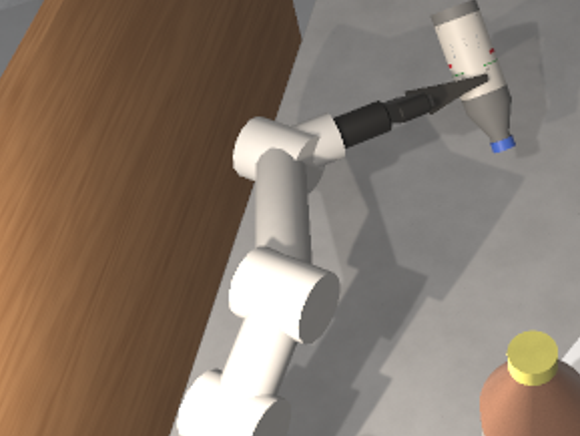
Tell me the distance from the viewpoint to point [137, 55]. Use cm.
135.9
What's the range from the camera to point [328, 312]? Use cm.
118.3
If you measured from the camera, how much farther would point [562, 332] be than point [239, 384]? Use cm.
20.6
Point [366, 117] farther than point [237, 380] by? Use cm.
23.5
